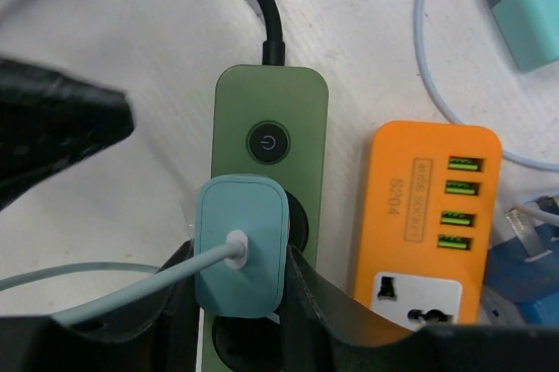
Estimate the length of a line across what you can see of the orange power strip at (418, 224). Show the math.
Physical span ≈ 4.8 cm
Edges: (363, 217), (489, 234)
Span in pixels = sqrt((489 - 363)^2 + (234 - 217)^2) = 127 px
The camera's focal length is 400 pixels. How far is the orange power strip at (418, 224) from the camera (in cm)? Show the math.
Depth = focal length * physical span / span in pixels = 400 * 4.8 / 127 = 15.1 cm
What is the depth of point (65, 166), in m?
0.094
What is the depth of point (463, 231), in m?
0.155
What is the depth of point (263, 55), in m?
0.171
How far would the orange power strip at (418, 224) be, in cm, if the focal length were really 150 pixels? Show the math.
Depth = focal length * physical span / span in pixels = 150 * 4.8 / 127 = 5.7 cm
